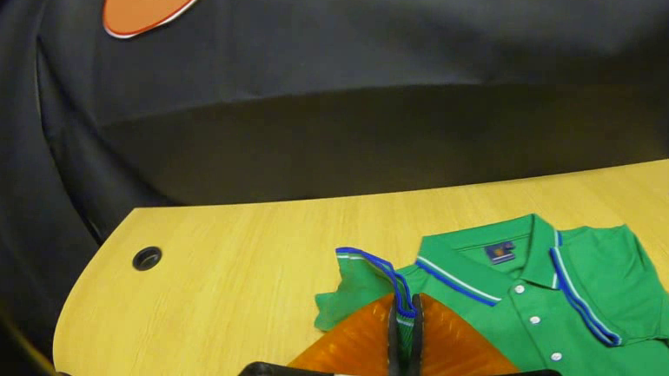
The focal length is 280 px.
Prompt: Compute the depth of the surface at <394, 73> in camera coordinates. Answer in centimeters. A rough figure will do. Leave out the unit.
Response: 25

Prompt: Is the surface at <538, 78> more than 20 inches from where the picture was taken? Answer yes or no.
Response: no

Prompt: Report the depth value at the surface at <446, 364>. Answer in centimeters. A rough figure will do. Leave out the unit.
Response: 7

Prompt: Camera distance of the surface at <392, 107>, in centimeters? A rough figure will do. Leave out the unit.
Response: 26

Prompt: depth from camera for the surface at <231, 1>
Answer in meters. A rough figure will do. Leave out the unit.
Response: 0.22

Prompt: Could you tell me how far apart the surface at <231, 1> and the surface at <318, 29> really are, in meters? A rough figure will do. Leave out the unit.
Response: 0.11

